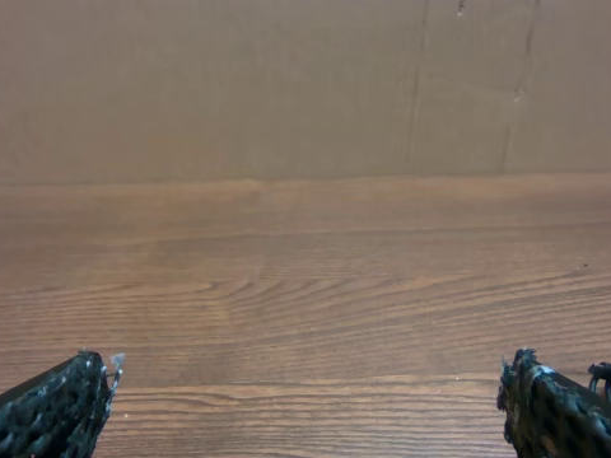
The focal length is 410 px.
- When you look at this photo, can you tell me which of the two, the brown cardboard wall at column 284, row 88 or pixel column 467, row 258, is positioned farther away from the camera that took it?
- the brown cardboard wall at column 284, row 88
- Could you work out the distance between the brown cardboard wall at column 284, row 88 and pixel column 327, row 54 in millimeters? Roughly is fine.
- 72 millimeters
- Pixel column 322, row 378 or pixel column 83, row 93, which one's closer?
- pixel column 322, row 378
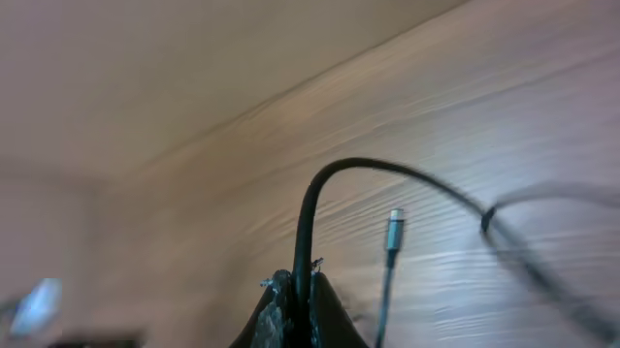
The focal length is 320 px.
- When you look at this photo, can you tell me which of the two, pixel column 293, row 289 or the metal plug at column 395, row 227, is positioned farther away from the camera that took it?
- the metal plug at column 395, row 227
- Could you work out the distance between the metal plug at column 395, row 227 and pixel column 289, row 193 in millimeters? Roughly is fine.
- 219 millimeters
- Pixel column 26, row 288 or pixel column 289, row 193, which one's closer?
- pixel column 289, row 193
